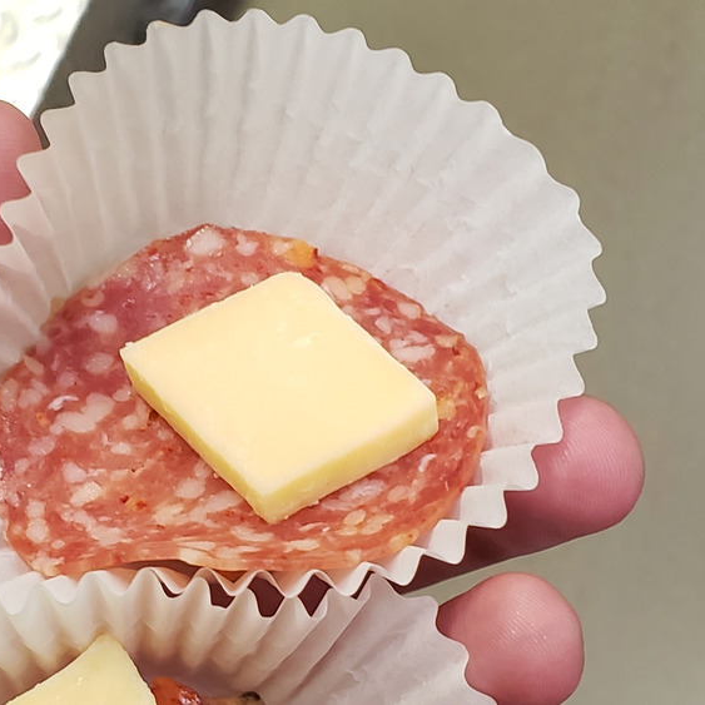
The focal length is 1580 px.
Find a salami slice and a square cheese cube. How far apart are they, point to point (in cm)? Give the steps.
Salami slice: at (154, 477), depth ≈ 17.0 cm
Square cheese cube: at (282, 392), depth ≈ 16.8 cm
Gap in the image plane ≈ 1.6 cm
Depth gap = 17.0 − 16.8 = 0.2 cm
Straight-line distance = √(gap in the image plane² + depth gap²) = √(1.6² + 0.2²) = 1.6 cm
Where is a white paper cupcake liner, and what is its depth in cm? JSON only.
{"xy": [267, 177], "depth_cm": 18.6}
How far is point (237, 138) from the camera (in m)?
0.183
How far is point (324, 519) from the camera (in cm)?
16.4
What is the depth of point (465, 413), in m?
0.169
